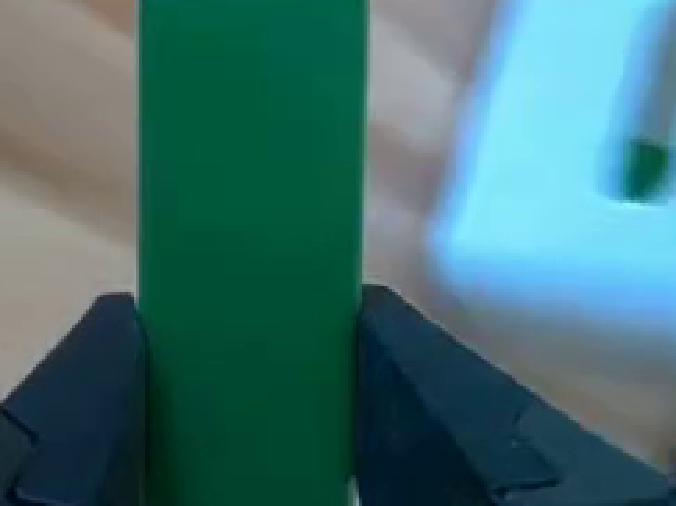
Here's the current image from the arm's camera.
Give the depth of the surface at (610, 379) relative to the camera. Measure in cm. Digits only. 27.0
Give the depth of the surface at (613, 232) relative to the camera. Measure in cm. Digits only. 23.1
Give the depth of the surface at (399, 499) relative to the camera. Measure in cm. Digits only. 8.2
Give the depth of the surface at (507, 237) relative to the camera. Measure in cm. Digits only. 25.3
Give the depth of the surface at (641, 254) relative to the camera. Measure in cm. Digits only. 22.4
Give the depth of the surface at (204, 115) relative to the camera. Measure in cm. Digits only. 9.3
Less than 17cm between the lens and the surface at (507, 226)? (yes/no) no
